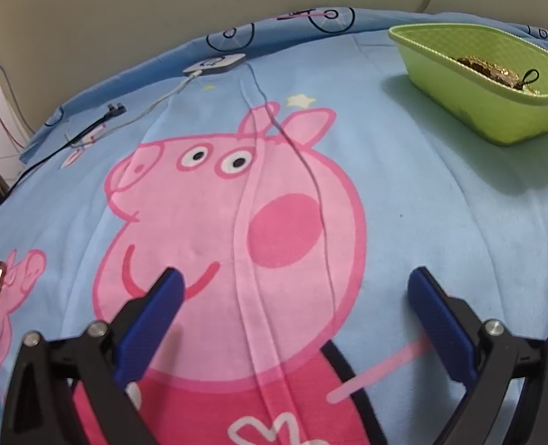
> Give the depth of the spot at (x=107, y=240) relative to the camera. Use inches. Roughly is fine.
Roughly 7 inches from the viewpoint.
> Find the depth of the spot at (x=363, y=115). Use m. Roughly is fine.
I'd estimate 0.20 meters.
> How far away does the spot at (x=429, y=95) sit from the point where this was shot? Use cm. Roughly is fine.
The spot at (x=429, y=95) sits about 19 centimeters away.
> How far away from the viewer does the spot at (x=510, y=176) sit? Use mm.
I'd say 126 millimeters.
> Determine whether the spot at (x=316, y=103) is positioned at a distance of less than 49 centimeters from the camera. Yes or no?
yes
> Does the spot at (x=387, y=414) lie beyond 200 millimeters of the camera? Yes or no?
no
